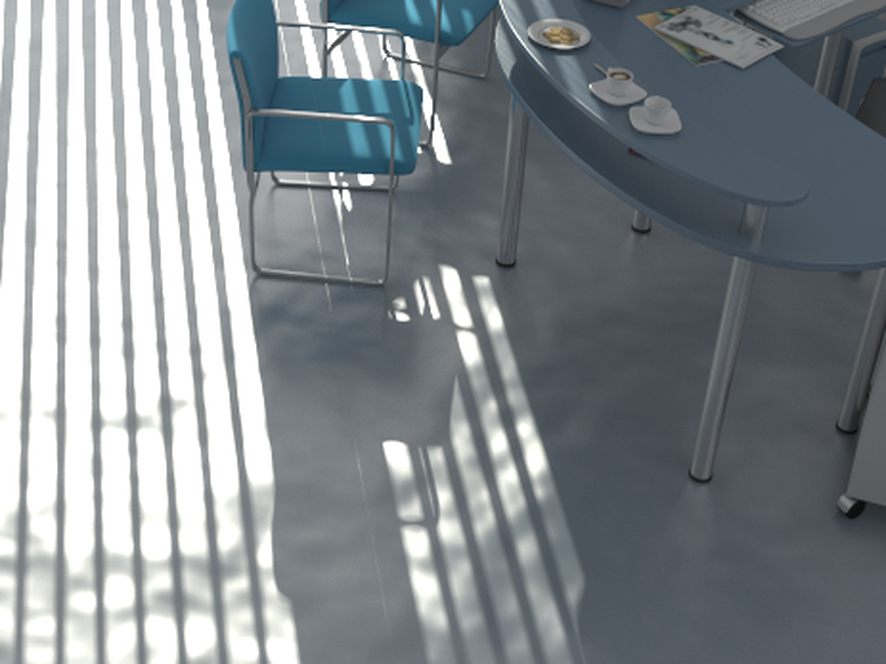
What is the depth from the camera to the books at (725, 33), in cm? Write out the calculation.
Opposite edges: (654, 27), (780, 46)
Physical size across the view ~ 35.0 cm
Size in the image = sqrt((780 - 654)**2 + (46 - 27)**2) = 127 px
Focal length ~ 1700 px
Depth = focal length * physical size / size in the image = 1700 * 35.0 / 127 = 468.5 cm
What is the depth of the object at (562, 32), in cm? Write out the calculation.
Opposite edges: (527, 30), (589, 39)
Physical size across the view ~ 15.9 cm
Size in the image = sqrt((589 - 527)**2 + (39 - 30)**2) = 63 px
Depth = focal length * physical size / size in the image = 1700 * 15.9 / 63 = 429.0 cm
